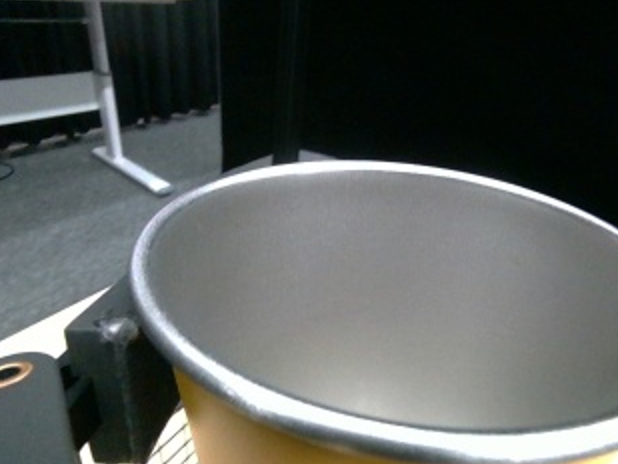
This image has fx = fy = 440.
- the point at (383, 11) depth value (centimeters): 94
- the point at (153, 101) depth value (centimeters): 236
- the point at (571, 129) depth value (centimeters): 72
